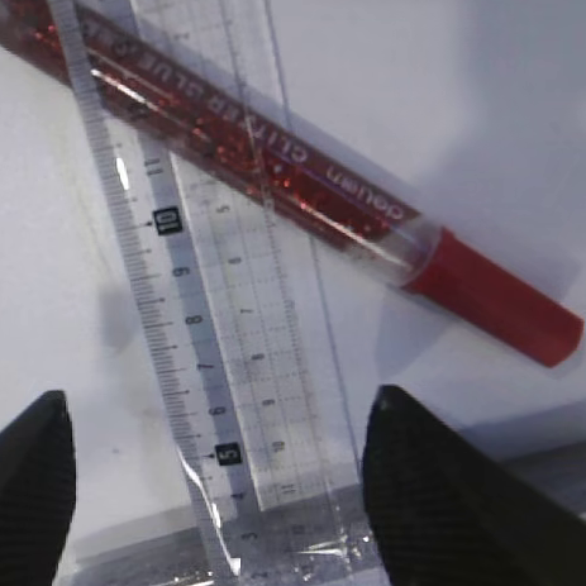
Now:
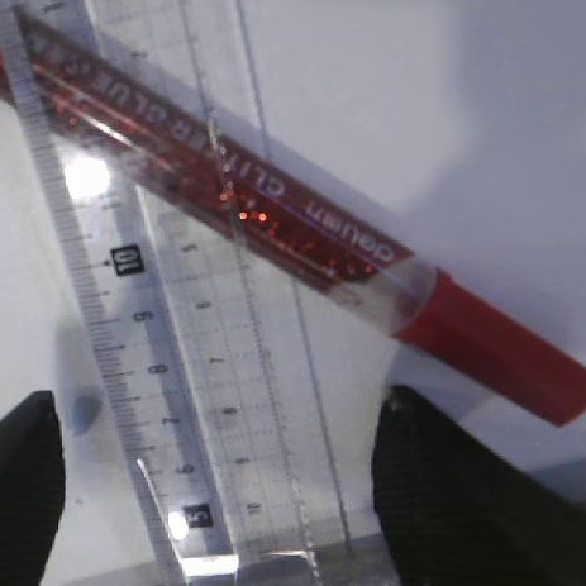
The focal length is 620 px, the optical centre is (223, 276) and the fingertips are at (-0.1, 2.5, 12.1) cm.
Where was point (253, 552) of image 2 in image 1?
[278, 487]
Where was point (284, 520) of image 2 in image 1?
[305, 456]
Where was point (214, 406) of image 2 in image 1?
[244, 352]
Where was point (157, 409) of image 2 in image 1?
[193, 356]
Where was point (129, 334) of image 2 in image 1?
[169, 288]
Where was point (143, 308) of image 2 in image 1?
[181, 264]
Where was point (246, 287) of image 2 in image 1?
[272, 244]
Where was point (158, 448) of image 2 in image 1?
[193, 392]
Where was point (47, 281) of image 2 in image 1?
[90, 247]
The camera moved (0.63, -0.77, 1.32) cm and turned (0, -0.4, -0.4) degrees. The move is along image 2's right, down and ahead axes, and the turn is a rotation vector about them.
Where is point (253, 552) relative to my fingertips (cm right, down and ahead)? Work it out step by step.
Same point in image 1: (278, 487)
Lens distortion: small
With the camera's turn undone = (278, 487) rotated by (0, 0.4, 0.4) degrees = (281, 488)
Parallax in y = 488 − 552 = -64 px
Pixels from centre = 488 − 276 = 212 px
Depth = (focal length × move down − pixels from centre × move ahead) / parallax = (620 × (-0.77) − 212 × 1.32) / (-64) = (-477.4 − 279.84) / (-64) = -757.24 / (-64) = 11.8 cm
Right of the camera = (x − centre x) × depth / focal length = (253 − 223) × 11.8 / 620 = 0.6 cm
Down from the camera = (y − centre y) × depth / focal length = (552 − 276) × 11.8 / 620 = 5.3 cm
From the fingertips = (right, down, depth) − fingertips = (0.6, 5.3, 11.8) − (-0.1, 2.5, 12.1) = (0.7, 2.8, -0.3) cm
Between the fingers? no
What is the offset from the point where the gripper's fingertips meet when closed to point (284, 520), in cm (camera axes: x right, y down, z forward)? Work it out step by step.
Same point in image 1: (305, 456)
Lens distortion: small
With the camera's turn undone = (305, 456) rotated by (0, 0.4, 0.4) degrees = (308, 457)
Parallax in y = 457 − 520 = -63 px
Pixels from centre = 457 − 276 = 181 px
Depth = (focal length × move down − pixels from centre × move ahead) / parallax = (620 × (-0.77) − 181 × 1.32) / (-63) = (-477.4 − 238.92) / (-63) = -716.32 / (-63) = 11.4 cm
Right of the camera = (x − centre x) × depth / focal length = (284 − 223) × 11.4 / 620 = 1.1 cm
Down from the camera = (y − centre y) × depth / focal length = (520 − 276) × 11.4 / 620 = 4.5 cm
From the fingertips = (right, down, depth) − fingertips = (1.1, 4.5, 11.4) − (-0.1, 2.5, 12.1) = (1.2, 2.0, -0.7) cm
Between the fingers? maybe
